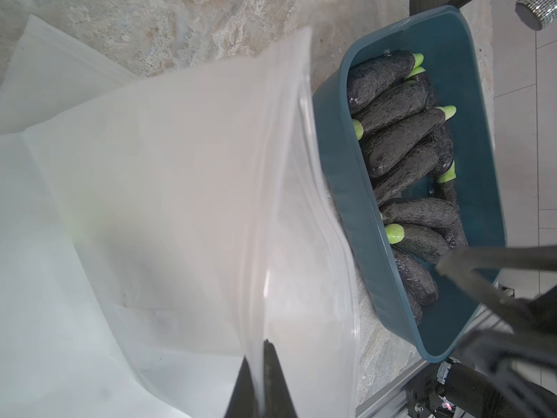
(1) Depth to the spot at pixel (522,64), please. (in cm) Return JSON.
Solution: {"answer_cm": 50.8}
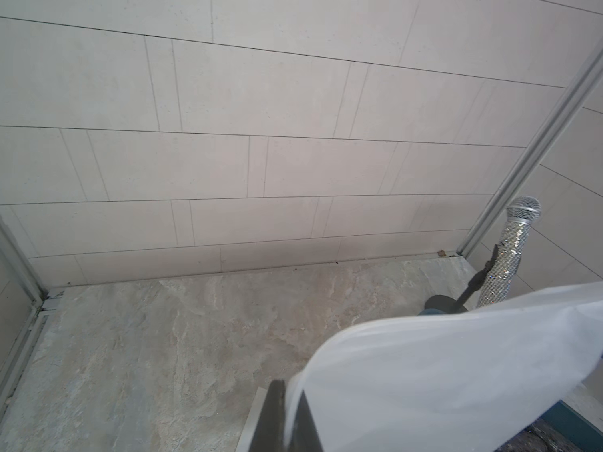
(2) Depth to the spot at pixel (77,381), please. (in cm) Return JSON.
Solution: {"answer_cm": 42.2}
